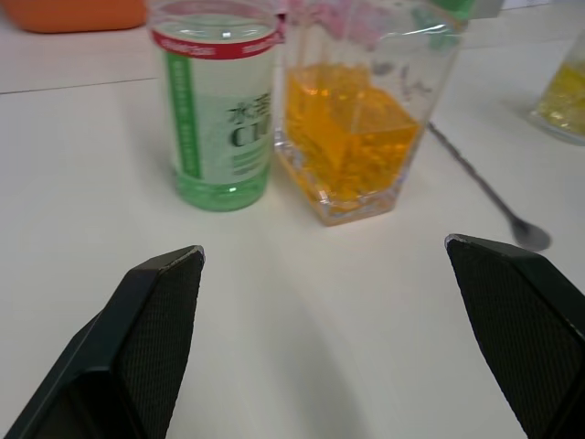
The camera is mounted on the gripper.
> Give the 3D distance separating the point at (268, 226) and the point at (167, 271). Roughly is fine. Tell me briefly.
roughly 15 centimetres
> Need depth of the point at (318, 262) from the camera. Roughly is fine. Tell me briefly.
20 centimetres from the camera.
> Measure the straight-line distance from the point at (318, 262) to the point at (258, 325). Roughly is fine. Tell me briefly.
Approximately 5 centimetres.
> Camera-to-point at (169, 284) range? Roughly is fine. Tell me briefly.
About 8 centimetres.
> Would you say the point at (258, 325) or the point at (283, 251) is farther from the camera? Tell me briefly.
The point at (283, 251) is the more distant one.
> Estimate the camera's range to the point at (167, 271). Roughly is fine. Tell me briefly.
8 centimetres, roughly.
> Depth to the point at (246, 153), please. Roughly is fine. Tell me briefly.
Roughly 20 centimetres.
